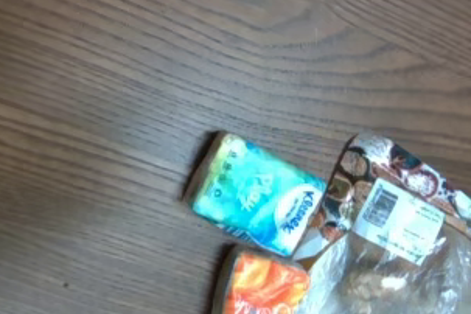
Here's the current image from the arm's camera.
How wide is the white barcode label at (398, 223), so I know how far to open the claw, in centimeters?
It measures about 4.9 cm.
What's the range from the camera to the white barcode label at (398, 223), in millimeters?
326 mm, roughly.
